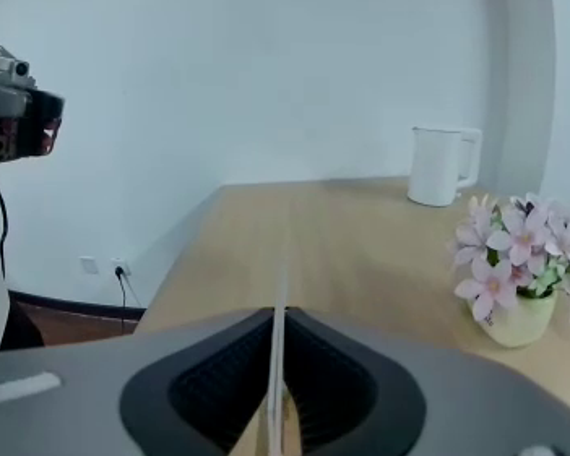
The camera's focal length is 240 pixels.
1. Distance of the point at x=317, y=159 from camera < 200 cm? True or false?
True
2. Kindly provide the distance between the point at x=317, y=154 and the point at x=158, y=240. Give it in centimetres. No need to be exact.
82 cm
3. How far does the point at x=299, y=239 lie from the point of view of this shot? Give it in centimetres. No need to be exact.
55 cm
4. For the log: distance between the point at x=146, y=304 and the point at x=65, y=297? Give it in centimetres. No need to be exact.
67 cm
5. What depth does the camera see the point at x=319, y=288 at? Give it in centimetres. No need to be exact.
40 cm
